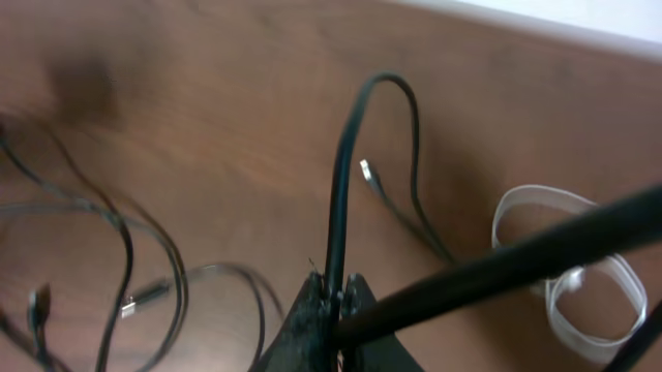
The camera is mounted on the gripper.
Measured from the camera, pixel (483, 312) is 34.0 cm away.
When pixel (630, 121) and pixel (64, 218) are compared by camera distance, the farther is pixel (630, 121).
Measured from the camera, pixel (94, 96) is 42.5 cm away.
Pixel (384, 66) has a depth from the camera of 46.2 cm.
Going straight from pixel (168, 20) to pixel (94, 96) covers 15.3 cm.
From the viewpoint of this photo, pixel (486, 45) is 48.4 cm away.
